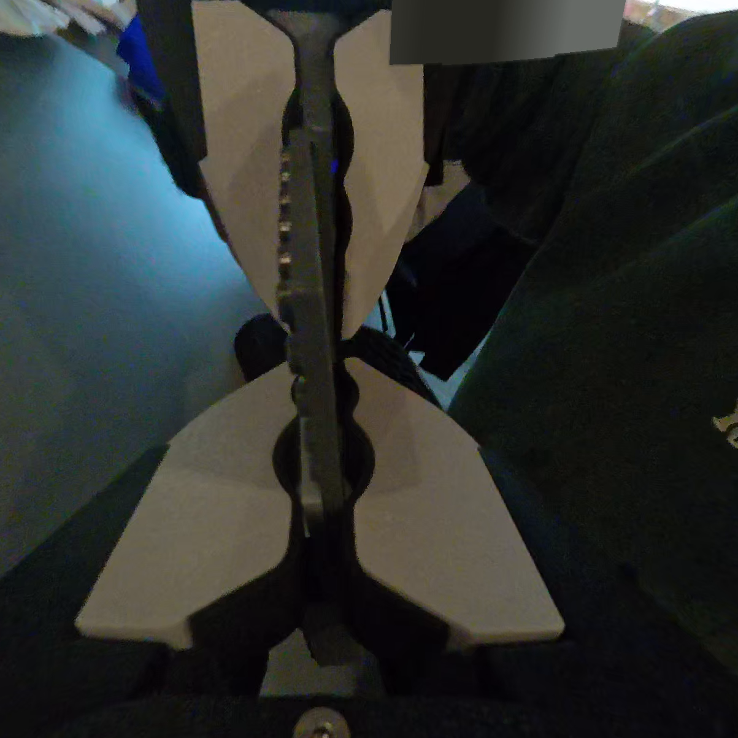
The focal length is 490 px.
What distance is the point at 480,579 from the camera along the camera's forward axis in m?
0.07

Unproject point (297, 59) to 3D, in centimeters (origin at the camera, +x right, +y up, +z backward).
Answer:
(-2.1, 8.4, -14.0)

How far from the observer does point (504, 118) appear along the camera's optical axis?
34.5 cm

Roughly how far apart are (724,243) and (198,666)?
289 millimetres

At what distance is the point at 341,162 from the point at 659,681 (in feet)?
0.46

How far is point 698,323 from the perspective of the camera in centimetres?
24.4

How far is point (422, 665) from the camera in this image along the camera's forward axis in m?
0.07

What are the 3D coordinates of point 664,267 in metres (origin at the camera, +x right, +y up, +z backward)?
(0.147, 0.049, -0.268)

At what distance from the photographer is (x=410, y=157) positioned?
0.485 feet

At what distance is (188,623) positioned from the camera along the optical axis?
0.195 ft

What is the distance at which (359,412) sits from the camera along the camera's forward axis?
0.343ft

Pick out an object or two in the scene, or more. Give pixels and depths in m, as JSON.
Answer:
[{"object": "long dark grey lego plate", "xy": [305, 257], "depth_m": 0.079}]

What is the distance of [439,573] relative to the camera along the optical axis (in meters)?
0.07

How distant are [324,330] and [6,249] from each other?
0.909ft
